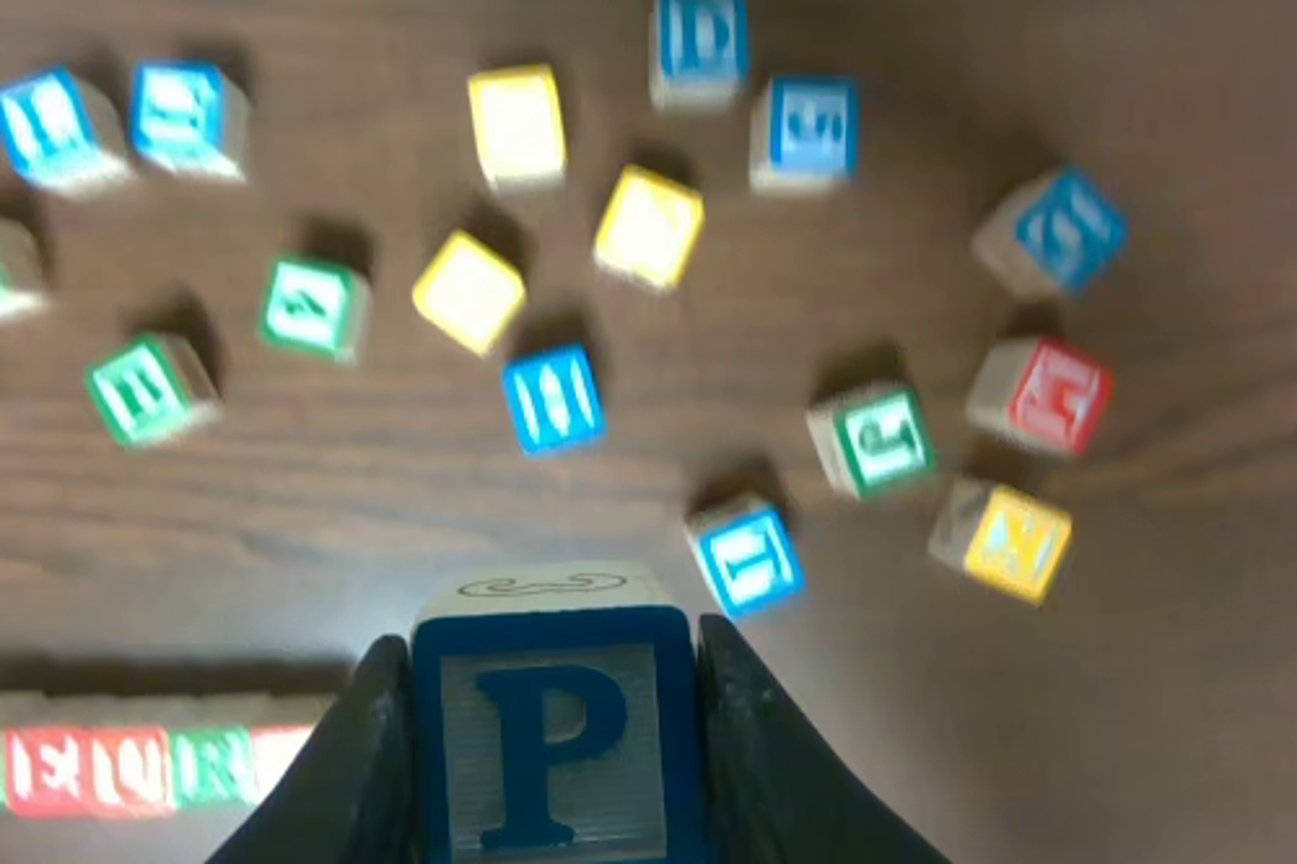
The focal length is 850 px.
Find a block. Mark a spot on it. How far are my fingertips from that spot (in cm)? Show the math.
Where the fingertips would meet: pixel (529, 702), depth ≈ 9.5 cm
Block: pixel (553, 655), depth ≈ 8.4 cm
Forward = object depth - fingertip depth = 8.4 - 9.5 = -1.1 cm
Right of the fingertips ≈ 0.2 cm
Down from the fingertips ≈ -0.9 cm
Distance = sqrt(forward^2 + right^2 + down^2) = sqrt((-1.1)^2 + 0.2^2 + (-0.9)^2) = 1.4 cm
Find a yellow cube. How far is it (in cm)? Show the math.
Pixel: (468, 291)
Edges: (430, 263), (507, 320)
Span in the image = sqrt((507 - 430)^2 + (320 - 263)^2) = 96 px
True span ≈ 3.4 cm
Distance = focal length * true span / span in the image = 850 * 3.4 / 96 = 30.1 cm
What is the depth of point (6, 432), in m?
0.33
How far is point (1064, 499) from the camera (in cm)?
32.3
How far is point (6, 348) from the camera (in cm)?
33.1
